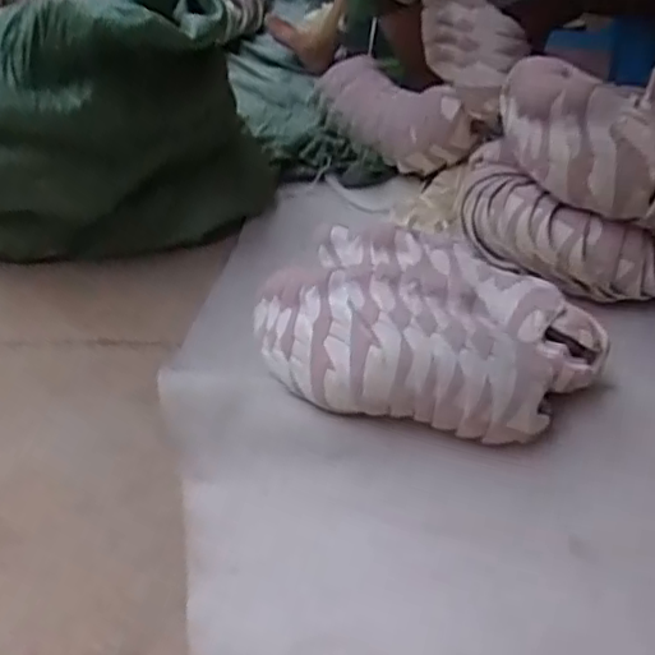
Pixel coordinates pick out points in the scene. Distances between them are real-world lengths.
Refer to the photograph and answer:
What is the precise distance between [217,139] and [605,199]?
0.672 metres

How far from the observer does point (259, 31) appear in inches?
90.03

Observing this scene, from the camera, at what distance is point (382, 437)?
969mm

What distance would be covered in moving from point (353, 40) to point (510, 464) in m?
1.285

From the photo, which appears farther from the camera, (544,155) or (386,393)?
(544,155)

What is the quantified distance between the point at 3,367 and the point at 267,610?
23.69 inches

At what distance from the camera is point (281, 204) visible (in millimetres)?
1531

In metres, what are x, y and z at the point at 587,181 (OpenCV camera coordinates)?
(0.375, -0.210, 1.123)

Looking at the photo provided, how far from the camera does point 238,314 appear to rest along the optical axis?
1339mm

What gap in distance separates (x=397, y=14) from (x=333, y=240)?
67.3 cm

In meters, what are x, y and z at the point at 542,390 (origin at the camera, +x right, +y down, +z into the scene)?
(0.255, 0.075, 0.920)

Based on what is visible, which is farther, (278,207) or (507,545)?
(278,207)

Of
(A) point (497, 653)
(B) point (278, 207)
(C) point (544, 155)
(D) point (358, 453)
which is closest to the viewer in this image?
(A) point (497, 653)

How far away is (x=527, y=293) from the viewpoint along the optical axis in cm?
99.6

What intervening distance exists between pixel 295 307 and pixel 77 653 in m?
0.513

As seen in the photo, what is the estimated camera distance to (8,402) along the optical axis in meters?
1.098

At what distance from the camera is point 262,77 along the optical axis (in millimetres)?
2150

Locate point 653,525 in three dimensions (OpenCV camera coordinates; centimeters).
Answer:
(36.1, 22.0, 86.3)

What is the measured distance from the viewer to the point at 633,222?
1130mm

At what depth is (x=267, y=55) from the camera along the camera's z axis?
7.251ft

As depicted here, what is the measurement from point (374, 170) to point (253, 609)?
965mm

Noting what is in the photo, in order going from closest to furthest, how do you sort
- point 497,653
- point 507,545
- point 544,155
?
point 497,653
point 507,545
point 544,155

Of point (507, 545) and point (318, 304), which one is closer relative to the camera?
point (507, 545)
